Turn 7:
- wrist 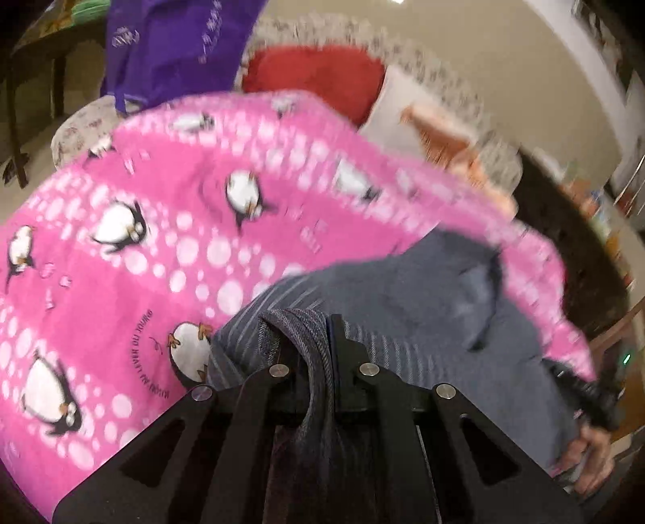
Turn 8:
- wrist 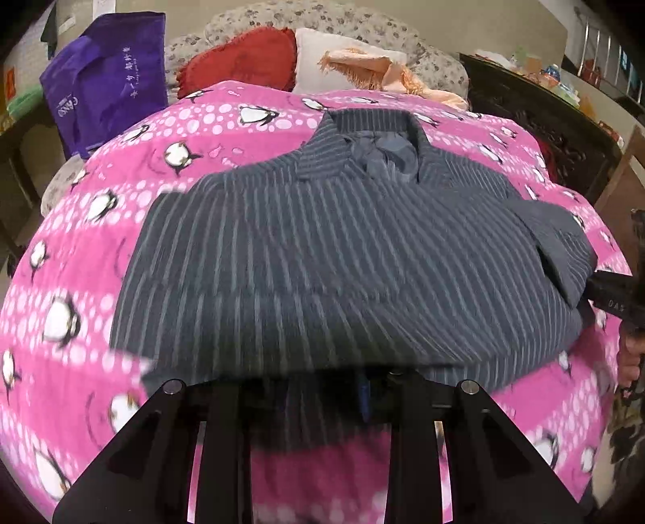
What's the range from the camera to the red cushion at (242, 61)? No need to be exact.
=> 56 cm
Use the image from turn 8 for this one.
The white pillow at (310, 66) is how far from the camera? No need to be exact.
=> 59 cm
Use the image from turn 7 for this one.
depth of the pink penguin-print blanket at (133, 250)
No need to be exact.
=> 14 cm
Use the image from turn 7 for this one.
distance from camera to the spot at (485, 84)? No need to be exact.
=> 63 cm
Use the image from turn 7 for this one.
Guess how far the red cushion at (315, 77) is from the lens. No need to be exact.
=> 56 cm
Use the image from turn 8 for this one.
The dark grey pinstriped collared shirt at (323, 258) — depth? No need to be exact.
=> 14 cm
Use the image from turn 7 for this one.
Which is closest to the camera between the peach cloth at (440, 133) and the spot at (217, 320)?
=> The spot at (217, 320)
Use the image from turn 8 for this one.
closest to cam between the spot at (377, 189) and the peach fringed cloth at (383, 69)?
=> The spot at (377, 189)
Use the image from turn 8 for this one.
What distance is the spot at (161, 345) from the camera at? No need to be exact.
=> 10 cm
